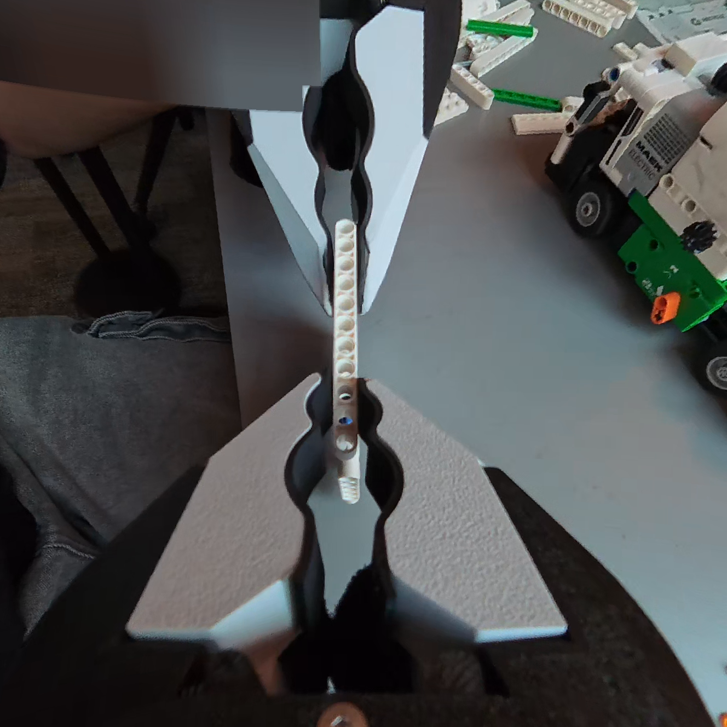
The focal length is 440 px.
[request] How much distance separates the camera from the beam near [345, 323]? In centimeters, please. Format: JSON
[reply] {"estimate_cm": 14.8}
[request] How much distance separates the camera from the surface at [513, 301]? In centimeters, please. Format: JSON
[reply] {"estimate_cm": 25.8}
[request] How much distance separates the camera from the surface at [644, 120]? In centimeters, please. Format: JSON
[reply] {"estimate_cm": 23.1}
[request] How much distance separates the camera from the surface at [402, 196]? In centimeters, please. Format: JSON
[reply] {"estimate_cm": 17.4}
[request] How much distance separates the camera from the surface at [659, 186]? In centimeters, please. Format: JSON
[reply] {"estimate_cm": 23.3}
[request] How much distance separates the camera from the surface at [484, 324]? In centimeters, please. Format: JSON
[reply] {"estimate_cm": 24.8}
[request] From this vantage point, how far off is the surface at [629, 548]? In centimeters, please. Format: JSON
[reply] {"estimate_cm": 19.4}
